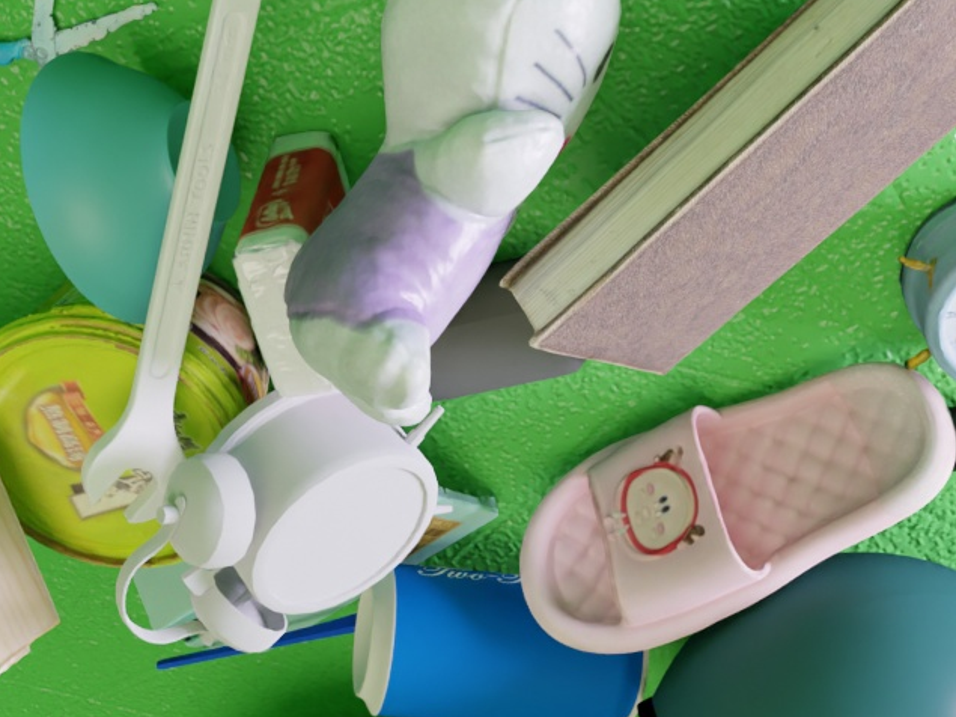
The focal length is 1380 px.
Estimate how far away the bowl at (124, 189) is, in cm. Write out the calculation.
Edge pixels: (133, 68), (133, 325)
Real span ≈ 11.0 cm
Span in the image = 325 − 68 = 257 px
Distance from the camera = focal length × real span / span in the image = 1380 × 11.0 / 257 = 59.1 cm
